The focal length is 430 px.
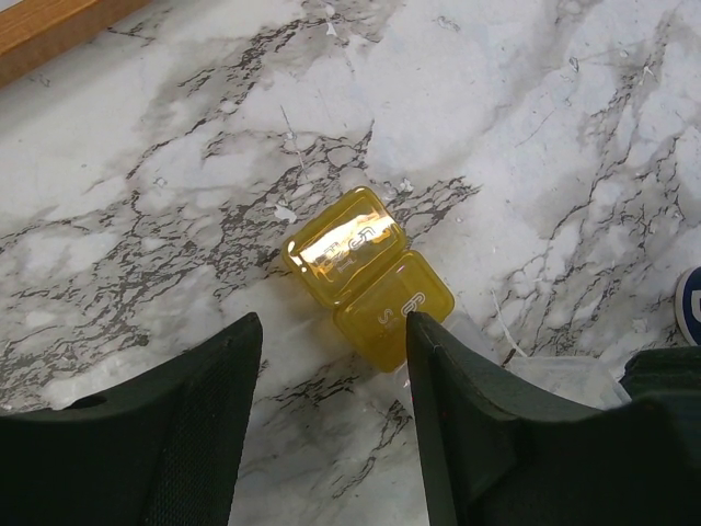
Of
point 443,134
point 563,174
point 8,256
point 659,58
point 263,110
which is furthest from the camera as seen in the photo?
point 659,58

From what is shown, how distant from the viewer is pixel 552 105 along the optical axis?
223 mm

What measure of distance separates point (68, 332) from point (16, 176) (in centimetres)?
5.4

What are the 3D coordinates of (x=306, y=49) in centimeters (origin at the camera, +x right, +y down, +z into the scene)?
(-2.0, -9.2, 18.0)

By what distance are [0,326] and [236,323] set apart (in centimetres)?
7.5

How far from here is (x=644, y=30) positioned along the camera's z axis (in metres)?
0.256

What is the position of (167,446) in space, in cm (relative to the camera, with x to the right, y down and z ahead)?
(-3.2, 3.0, 7.3)

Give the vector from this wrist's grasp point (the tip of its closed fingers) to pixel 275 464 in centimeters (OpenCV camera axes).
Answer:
(-2.1, 5.2, 0.5)

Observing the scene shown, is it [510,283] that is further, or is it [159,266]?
[510,283]

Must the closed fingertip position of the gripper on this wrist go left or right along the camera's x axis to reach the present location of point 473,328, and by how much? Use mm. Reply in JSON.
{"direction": "right", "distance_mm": 54}

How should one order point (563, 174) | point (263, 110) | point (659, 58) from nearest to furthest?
point (263, 110), point (563, 174), point (659, 58)

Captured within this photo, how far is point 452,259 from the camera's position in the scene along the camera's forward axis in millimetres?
190

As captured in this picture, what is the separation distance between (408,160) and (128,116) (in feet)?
0.365

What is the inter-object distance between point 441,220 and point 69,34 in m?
0.150

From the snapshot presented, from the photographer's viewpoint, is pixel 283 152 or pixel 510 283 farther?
pixel 510 283

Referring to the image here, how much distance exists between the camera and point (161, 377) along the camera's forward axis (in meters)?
0.089

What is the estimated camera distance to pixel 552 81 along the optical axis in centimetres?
22.5

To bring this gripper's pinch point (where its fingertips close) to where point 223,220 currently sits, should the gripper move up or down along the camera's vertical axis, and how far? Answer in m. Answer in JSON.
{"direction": "up", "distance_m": 0.036}

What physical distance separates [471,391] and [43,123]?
160 millimetres

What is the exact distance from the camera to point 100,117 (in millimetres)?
150

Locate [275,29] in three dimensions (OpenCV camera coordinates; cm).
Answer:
(-3.3, -9.9, 17.7)

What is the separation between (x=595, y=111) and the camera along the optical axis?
23.3cm

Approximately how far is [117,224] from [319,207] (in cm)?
7.3

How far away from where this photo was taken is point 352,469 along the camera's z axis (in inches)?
6.43

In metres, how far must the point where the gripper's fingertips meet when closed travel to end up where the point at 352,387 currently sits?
0.034

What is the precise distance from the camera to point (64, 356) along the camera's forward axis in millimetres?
137

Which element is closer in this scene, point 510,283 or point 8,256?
point 8,256
